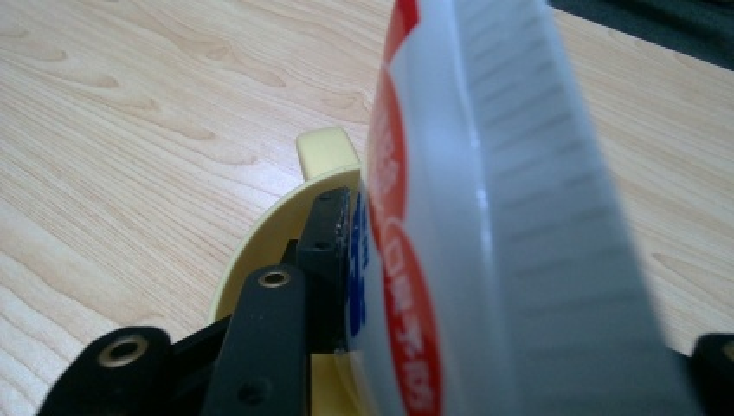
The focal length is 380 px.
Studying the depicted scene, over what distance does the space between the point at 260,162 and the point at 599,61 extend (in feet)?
0.81

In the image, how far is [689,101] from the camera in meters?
0.25

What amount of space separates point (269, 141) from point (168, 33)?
12.7 cm

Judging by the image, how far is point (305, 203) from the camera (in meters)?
0.09

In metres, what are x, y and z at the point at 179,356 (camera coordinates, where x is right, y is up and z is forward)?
(-0.034, -0.027, 0.067)

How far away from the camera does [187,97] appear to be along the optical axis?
0.24 m

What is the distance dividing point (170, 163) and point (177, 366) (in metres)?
0.18

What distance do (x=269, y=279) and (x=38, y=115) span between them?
0.831ft

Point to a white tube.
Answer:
[485,217]

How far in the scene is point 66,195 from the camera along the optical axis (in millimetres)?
209

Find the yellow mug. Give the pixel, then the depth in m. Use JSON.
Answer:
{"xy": [322, 153], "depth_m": 0.098}

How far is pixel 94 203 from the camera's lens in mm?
207

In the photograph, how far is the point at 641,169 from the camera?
224mm

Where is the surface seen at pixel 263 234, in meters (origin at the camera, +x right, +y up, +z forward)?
(-0.022, -0.006, 0.082)

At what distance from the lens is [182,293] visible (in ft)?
0.61

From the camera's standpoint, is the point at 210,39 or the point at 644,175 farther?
the point at 210,39

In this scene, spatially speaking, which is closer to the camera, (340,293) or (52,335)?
(340,293)

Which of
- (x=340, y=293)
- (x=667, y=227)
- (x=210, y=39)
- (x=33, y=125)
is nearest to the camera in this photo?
(x=340, y=293)

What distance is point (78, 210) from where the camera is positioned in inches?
8.07
